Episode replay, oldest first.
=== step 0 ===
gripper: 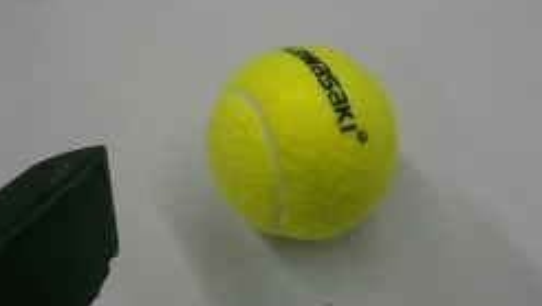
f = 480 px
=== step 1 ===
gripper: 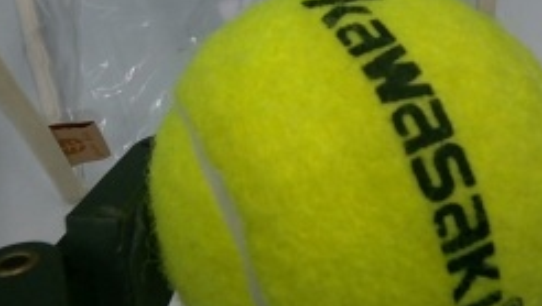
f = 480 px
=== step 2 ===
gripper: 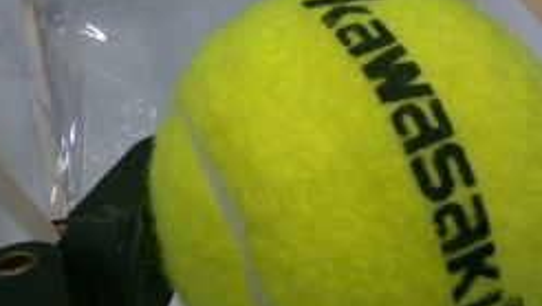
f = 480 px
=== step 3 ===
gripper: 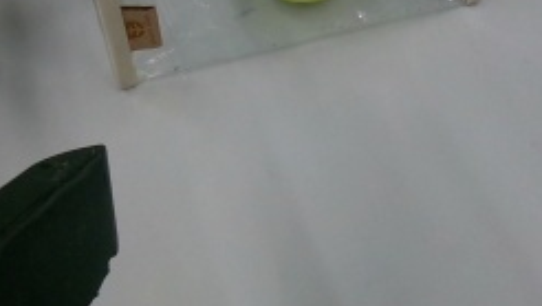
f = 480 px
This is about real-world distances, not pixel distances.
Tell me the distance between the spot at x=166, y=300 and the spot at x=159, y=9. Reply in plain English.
Around 7.4 inches.

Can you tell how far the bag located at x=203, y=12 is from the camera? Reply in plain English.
I'd say 12.6 inches.

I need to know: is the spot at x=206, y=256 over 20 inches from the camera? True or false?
False.

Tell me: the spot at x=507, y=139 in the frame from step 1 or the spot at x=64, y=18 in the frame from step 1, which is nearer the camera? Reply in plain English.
The spot at x=507, y=139 in the frame from step 1, it seems.

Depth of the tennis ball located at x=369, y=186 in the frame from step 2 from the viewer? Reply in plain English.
Roughly 2.1 inches from the viewpoint.

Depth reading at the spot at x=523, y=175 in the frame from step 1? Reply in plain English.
About 2.2 inches.

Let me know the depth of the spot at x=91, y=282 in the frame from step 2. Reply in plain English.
2.9 inches from the camera.

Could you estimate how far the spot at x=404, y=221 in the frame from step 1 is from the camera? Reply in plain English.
The camera is 2.1 inches from the spot at x=404, y=221 in the frame from step 1.

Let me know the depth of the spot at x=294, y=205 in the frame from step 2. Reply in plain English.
Somewhere near 2.1 inches.

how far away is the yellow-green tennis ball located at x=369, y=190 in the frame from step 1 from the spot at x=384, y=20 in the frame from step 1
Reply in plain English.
Best guess: 0.9 inches.

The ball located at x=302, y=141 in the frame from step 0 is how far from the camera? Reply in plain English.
Close to 5.4 inches.

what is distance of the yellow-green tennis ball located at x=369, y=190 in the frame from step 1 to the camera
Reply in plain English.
I'd estimate 2.1 inches.

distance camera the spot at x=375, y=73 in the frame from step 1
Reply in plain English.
Its depth is about 2.2 inches.

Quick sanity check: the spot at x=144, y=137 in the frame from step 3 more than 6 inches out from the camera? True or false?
True.

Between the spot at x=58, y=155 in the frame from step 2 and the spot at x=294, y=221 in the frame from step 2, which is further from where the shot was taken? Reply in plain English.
Farther: the spot at x=58, y=155 in the frame from step 2

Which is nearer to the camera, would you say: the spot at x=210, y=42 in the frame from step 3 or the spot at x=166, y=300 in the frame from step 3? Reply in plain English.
The spot at x=166, y=300 in the frame from step 3, by the look of it.

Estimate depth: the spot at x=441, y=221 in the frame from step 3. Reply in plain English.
The camera is 10.1 inches from the spot at x=441, y=221 in the frame from step 3.

